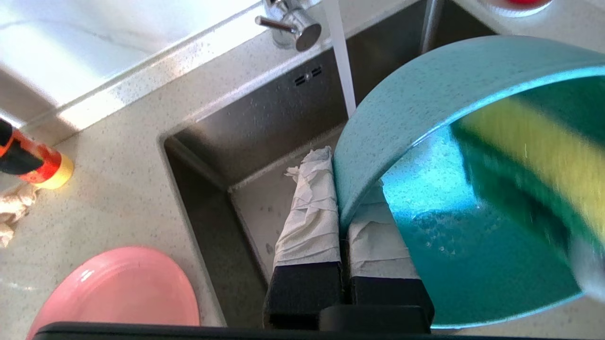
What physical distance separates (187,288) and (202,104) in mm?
286

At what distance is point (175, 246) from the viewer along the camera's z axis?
1.255ft

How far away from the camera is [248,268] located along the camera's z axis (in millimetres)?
524

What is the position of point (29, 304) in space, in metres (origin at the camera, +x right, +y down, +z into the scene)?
(-0.343, 0.161, 0.379)

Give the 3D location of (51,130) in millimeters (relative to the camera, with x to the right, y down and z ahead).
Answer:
(-407, -73, 487)

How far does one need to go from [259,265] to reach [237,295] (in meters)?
0.167

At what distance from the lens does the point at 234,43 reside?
1.713 feet

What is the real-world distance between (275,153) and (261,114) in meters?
0.116

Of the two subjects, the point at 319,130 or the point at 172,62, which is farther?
the point at 319,130

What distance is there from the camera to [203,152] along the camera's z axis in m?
0.543

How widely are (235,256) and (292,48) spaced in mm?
353

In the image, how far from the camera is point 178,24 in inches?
18.32

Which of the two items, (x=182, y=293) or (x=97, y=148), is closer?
(x=182, y=293)

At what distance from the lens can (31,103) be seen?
0.451 m

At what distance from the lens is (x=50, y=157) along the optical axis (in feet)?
1.436

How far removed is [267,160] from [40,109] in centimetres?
38.1

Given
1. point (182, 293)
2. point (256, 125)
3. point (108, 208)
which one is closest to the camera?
point (182, 293)

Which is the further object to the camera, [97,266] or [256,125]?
[256,125]

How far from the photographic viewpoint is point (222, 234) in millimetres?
496

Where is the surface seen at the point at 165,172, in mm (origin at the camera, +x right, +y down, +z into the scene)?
(-200, -5, 442)

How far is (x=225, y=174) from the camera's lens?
2.027 feet

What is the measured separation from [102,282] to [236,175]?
1.026 feet

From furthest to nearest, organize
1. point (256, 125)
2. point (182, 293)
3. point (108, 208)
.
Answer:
1. point (256, 125)
2. point (108, 208)
3. point (182, 293)
